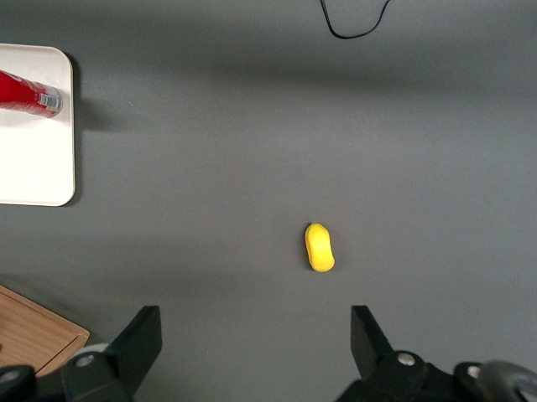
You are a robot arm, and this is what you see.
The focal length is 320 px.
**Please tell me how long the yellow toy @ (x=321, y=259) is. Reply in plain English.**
I'd say 8.4 centimeters.

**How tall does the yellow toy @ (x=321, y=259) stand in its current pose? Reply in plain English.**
It stands 5.0 centimeters high.

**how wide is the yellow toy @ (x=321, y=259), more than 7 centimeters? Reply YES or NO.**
NO

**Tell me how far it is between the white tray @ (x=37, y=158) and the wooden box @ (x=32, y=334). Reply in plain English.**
Looks like 30.0 centimeters.

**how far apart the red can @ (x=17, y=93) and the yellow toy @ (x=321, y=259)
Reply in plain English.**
They're about 52.1 centimeters apart.

